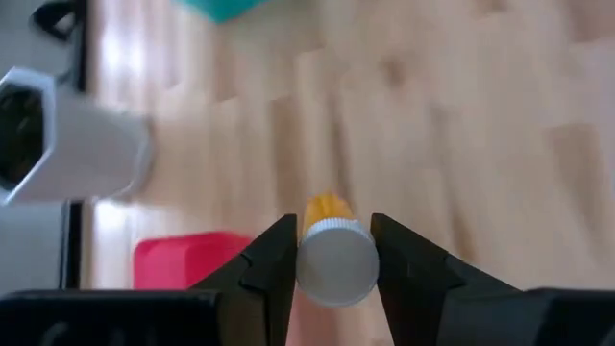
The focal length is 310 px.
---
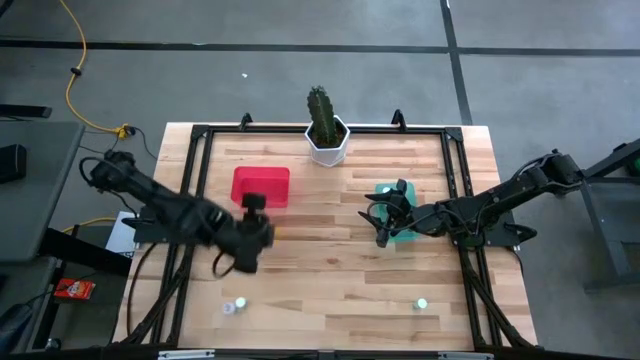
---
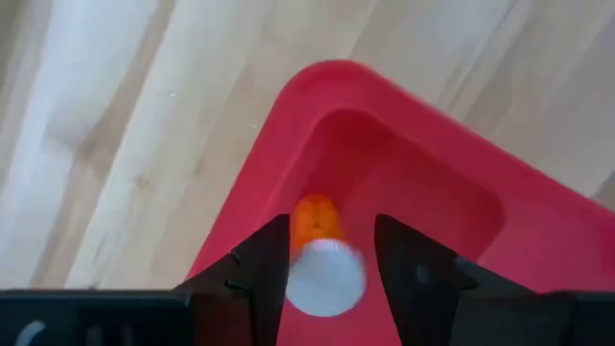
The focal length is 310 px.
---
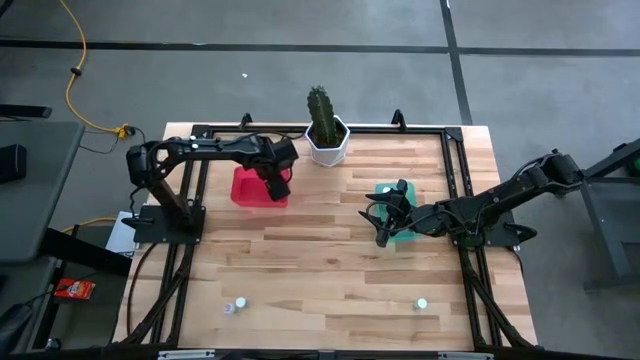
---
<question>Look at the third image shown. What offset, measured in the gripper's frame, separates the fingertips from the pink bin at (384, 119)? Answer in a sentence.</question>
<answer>The move that takes the tool tip to the pink bin at (384, 119), in its own frame, is 2.6 centimeters right, 2.9 centimeters up and 5.5 centimeters forward.</answer>
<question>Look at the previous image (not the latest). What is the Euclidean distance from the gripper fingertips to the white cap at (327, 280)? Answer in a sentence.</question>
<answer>From the end effector fingertips to the white cap at (327, 280) it is 1.9 centimeters.</answer>
